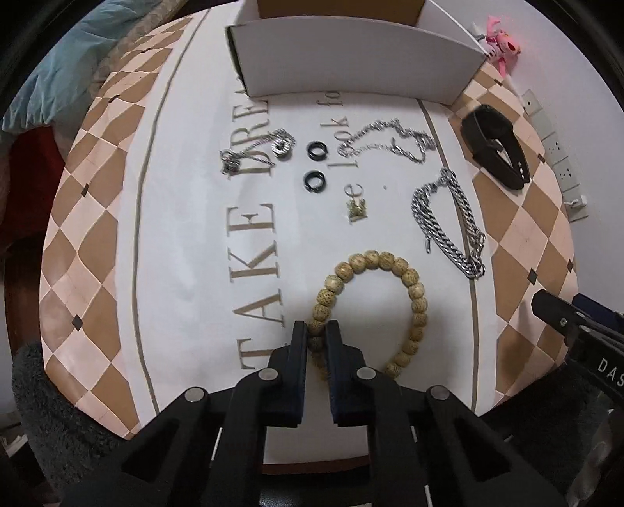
Given the open cardboard box near <351, 66> and the spot at pixel <420, 418>, the farther one from the lens is the open cardboard box near <351, 66>.
Given the spot at pixel <398, 257> and the spot at pixel <275, 385>, the farther one from the lens is the spot at pixel <398, 257>.
The distance separating the spot at pixel <420, 418> and the open cardboard box near <351, 66> is roughly 0.201 m.
The spot at pixel <414, 294> and the spot at pixel <398, 257> sit about 0.023 m from each other.
The 3D distance between the spot at pixel <134, 304> and the spot at pixel <121, 273> comes to 0.025 m.
